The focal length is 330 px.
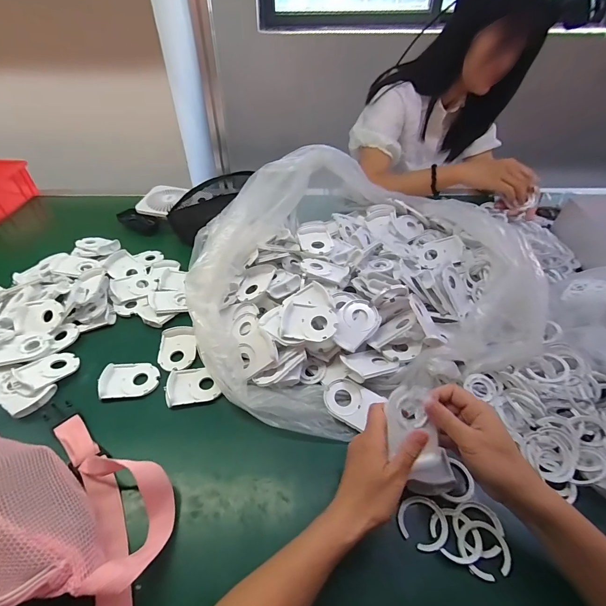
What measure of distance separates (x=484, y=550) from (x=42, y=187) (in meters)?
1.74

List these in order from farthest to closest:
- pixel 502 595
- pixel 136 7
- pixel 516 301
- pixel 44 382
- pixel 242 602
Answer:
pixel 136 7
pixel 516 301
pixel 44 382
pixel 502 595
pixel 242 602

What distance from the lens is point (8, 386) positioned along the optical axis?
45.5 cm

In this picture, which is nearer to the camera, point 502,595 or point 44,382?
point 502,595

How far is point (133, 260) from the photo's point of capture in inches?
26.08

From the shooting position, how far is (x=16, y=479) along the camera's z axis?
325 millimetres

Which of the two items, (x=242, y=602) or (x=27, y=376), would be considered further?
(x=27, y=376)

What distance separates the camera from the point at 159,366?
1.644 feet

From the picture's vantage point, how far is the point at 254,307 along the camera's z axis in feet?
1.72

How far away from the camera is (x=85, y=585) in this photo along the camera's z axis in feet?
0.89

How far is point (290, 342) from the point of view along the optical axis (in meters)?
0.47

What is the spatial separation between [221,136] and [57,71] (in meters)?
0.84

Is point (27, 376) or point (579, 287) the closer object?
point (27, 376)

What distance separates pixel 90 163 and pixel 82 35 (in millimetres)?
428

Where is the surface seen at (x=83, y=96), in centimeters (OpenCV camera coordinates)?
(-83.1, -77.6, 123.3)

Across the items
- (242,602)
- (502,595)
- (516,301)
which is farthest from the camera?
(516,301)

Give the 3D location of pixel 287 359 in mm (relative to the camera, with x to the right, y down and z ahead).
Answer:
(-23, 81, 468)

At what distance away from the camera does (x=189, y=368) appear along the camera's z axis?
0.50m

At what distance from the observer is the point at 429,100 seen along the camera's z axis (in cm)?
86.1

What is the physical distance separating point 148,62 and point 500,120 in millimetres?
1420

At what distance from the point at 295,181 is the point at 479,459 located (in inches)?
21.11

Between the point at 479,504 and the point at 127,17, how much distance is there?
159.8cm

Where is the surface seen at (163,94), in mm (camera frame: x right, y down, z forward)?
(-536, -799, 1266)
